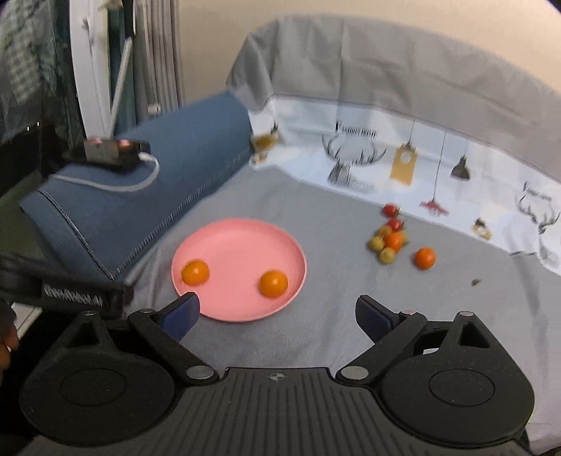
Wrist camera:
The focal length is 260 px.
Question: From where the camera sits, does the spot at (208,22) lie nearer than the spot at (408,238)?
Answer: No.

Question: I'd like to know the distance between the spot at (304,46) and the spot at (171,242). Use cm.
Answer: 61.5

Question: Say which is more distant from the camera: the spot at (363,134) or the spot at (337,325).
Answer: spot at (363,134)

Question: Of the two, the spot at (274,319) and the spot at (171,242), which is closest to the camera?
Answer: spot at (274,319)

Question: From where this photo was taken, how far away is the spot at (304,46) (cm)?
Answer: 58.6

